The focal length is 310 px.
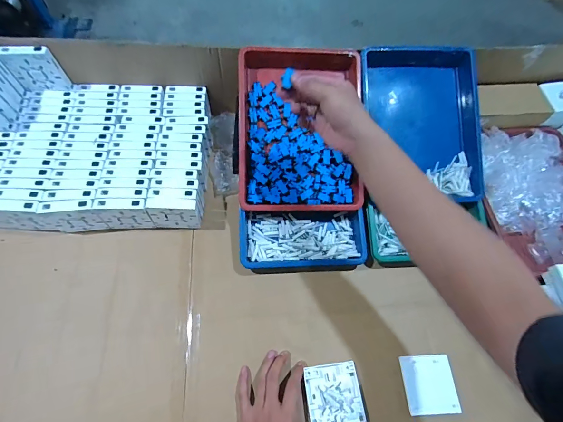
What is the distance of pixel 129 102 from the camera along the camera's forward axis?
2.120 feet

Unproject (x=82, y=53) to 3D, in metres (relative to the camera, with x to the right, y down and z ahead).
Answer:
(-0.392, -0.310, 0.614)

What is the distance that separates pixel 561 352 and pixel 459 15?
2314 millimetres

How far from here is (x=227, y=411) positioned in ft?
1.62

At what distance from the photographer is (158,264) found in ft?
1.94

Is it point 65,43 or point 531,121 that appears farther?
point 531,121

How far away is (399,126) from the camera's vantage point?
0.64 metres

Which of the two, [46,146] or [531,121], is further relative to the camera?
[531,121]

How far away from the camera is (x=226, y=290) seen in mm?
582

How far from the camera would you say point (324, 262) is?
1.946 feet

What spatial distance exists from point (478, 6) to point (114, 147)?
2258 millimetres

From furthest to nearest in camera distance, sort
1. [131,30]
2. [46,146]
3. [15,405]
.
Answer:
[131,30] → [46,146] → [15,405]

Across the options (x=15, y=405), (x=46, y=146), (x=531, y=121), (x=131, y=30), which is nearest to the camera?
(x=15, y=405)

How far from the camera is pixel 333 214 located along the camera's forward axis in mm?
623

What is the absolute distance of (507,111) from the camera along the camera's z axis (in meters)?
0.74

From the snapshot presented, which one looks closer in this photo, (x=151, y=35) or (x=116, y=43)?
(x=116, y=43)

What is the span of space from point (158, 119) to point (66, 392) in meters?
0.51

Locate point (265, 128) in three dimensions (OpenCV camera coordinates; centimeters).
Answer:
(-3.2, -16.4, 61.6)

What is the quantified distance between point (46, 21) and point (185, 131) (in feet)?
6.48

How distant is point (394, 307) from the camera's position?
0.59 m

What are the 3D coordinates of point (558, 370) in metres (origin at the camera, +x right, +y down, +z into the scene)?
(0.222, 0.128, 0.249)

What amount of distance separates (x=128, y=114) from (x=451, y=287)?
644 millimetres

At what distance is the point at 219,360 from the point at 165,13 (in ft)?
7.28
